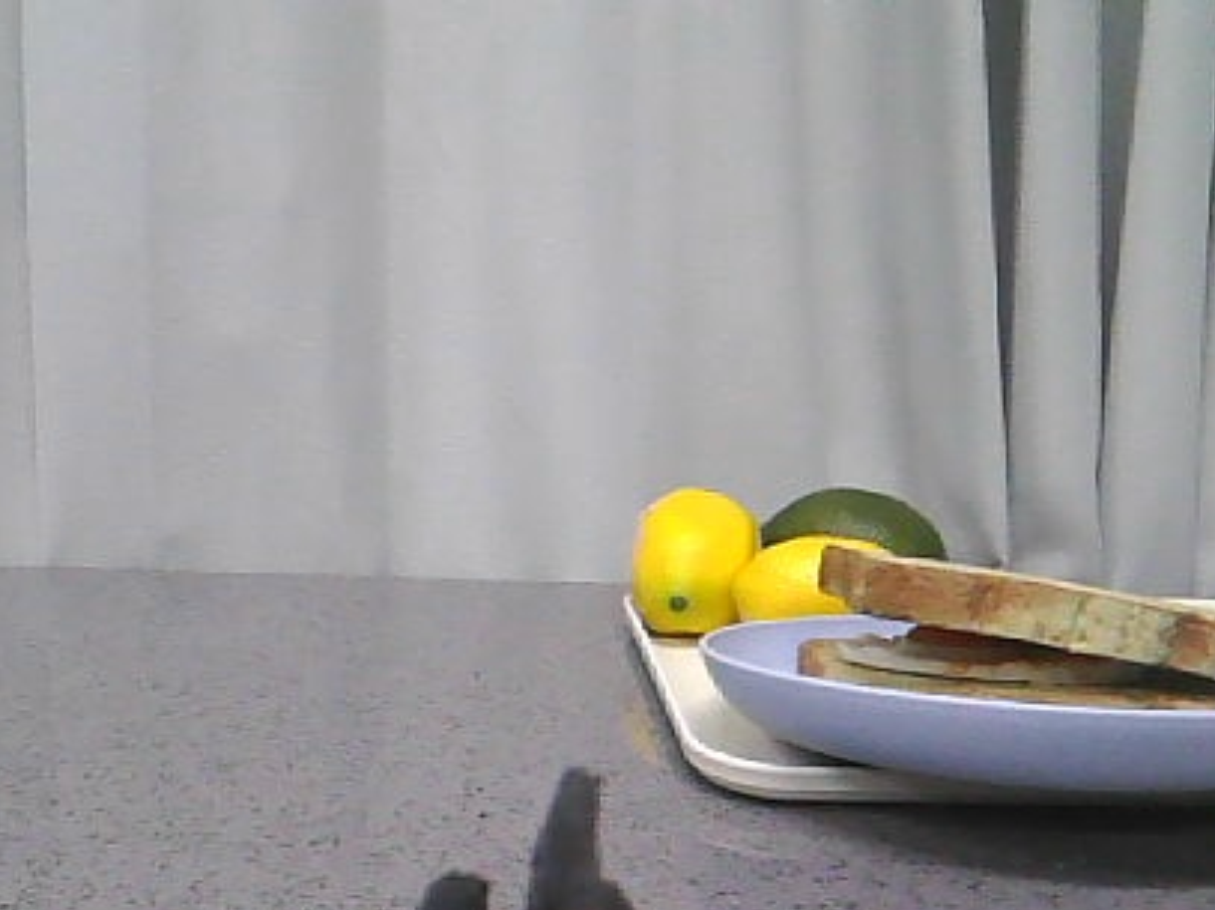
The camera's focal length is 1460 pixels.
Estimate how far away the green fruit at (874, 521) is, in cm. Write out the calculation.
Actual span ≈ 7.4 cm
Edge pixels: (775, 513), (936, 527)
Span in pixels = √((936 − 775)² + (527 − 513)²) = 162 px
Distance = focal length × actual span ÷ span in pixels = 1460 × 7.4 ÷ 162 = 66.7 cm
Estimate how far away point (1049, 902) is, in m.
0.422
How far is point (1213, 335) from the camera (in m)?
0.800
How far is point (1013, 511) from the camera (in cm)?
81.0
